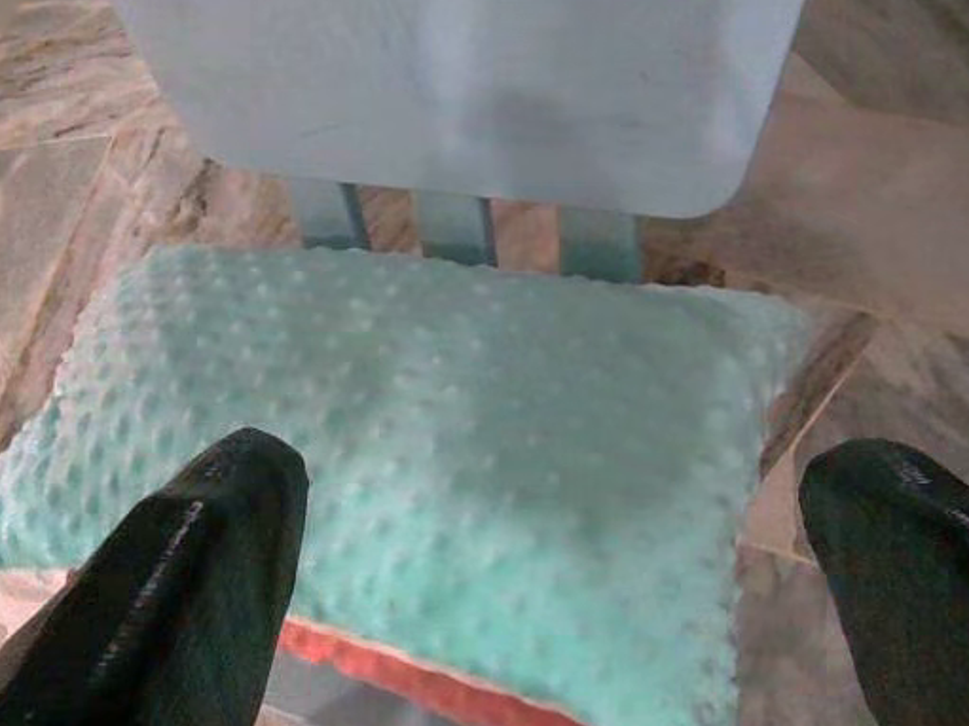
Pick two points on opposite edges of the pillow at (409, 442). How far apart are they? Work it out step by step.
True span: about 22.8 cm
Opposite edges: (333, 663), (470, 269)
Span in pixels = sqrt((470 - 333)^2 + (663 - 269)^2) = 417 px
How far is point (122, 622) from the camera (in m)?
0.062
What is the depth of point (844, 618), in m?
0.096
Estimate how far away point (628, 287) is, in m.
0.400
